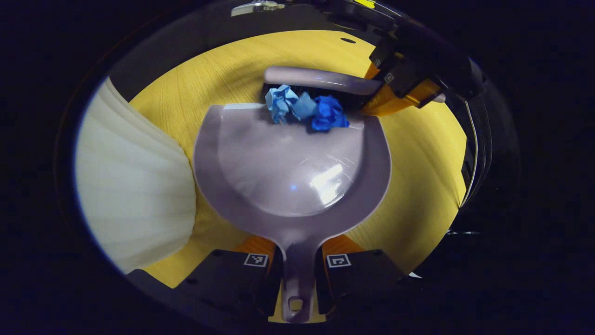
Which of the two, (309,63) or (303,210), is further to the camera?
(309,63)

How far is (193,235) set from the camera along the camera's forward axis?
0.441ft

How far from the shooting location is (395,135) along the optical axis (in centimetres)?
19.0

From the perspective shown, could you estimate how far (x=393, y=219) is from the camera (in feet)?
0.552

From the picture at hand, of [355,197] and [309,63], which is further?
[309,63]

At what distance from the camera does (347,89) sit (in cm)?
11.8

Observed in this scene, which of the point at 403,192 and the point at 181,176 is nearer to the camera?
the point at 181,176

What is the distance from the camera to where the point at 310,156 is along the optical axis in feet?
0.505

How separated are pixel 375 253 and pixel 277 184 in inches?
4.41

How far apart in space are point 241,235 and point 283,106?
16.1 cm

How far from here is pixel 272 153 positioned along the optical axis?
0.152 meters

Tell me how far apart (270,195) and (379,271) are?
0.396 ft

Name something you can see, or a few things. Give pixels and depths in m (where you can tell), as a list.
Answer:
- yellow desktop (418, 153): 0.191 m
- dark blue paper wad (329, 114): 0.134 m
- white ribbed garbage bin (135, 181)
- mauve dustpan (288, 177): 0.149 m
- light blue paper wad (281, 102): 0.134 m
- broom (320, 79): 0.114 m

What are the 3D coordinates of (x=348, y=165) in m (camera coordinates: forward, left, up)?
(0.155, -0.056, 0.006)

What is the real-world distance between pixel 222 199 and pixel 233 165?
0.144 feet

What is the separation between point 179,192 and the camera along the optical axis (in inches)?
4.19

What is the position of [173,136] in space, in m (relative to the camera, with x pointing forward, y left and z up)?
(0.156, 0.182, 0.057)

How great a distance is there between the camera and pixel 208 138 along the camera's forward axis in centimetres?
13.7
